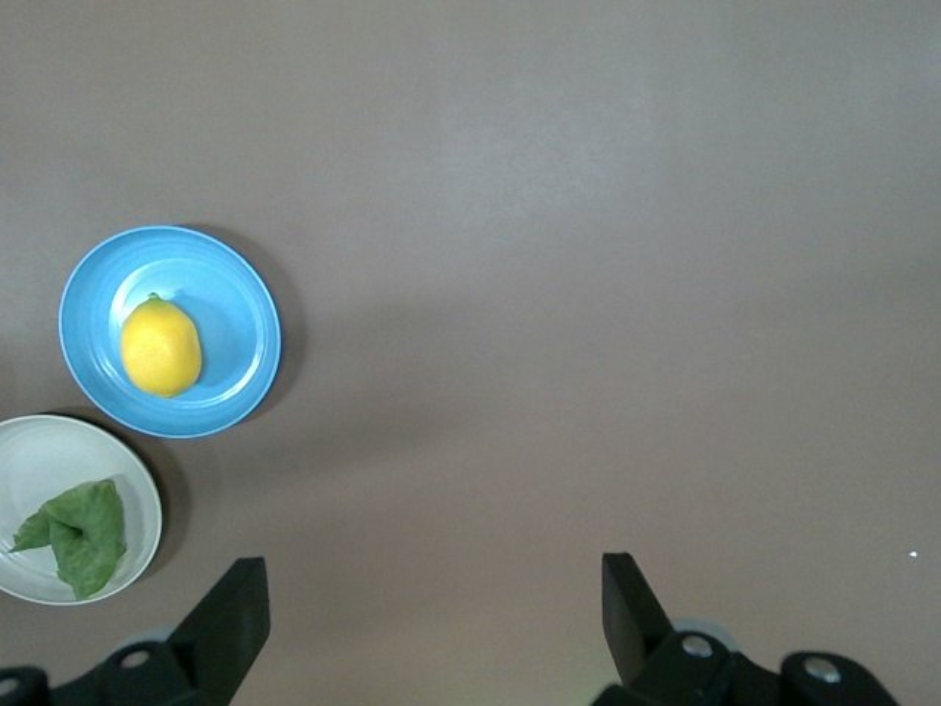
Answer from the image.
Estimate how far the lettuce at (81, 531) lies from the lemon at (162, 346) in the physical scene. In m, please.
0.227 m.

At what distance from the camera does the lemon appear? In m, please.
0.481 m.

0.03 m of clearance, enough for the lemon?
No.

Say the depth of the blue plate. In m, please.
0.533 m.

